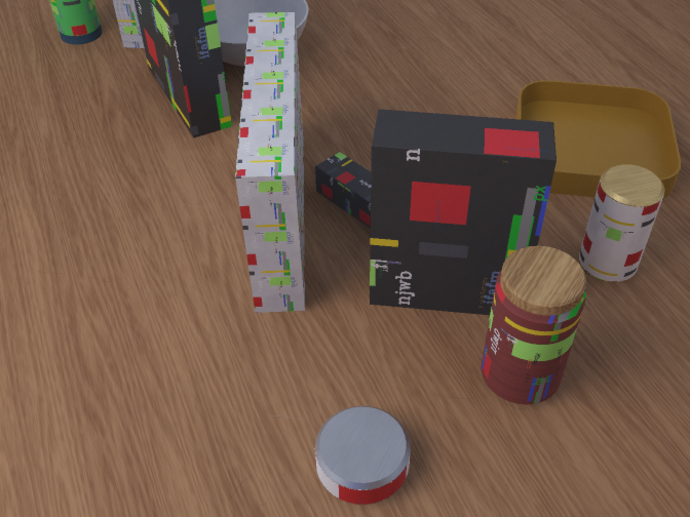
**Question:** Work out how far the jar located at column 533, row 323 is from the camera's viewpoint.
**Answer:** 26.9 inches.

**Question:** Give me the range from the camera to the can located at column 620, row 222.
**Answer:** 32.3 inches.

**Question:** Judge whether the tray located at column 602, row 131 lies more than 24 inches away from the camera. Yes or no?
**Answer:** Yes.

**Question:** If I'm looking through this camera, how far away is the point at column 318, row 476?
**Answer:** 28.3 inches.

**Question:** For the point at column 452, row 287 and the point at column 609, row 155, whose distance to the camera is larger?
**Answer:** The point at column 609, row 155.

